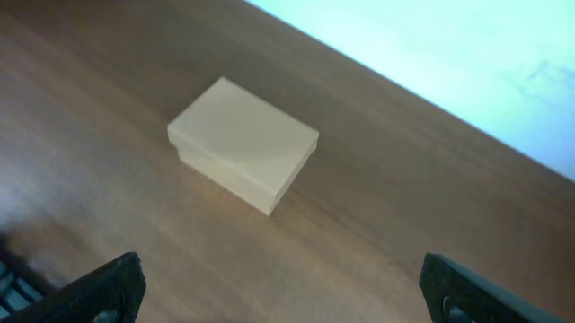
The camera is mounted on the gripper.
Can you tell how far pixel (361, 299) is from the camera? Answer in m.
0.457 metres
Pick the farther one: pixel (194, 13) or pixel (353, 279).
pixel (194, 13)
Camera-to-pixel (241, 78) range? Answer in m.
0.650 metres
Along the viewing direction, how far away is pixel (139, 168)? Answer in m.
0.510 metres
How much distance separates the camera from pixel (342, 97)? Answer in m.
0.668 metres
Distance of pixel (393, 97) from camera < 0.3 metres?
no
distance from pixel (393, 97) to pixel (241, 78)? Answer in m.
0.359 metres
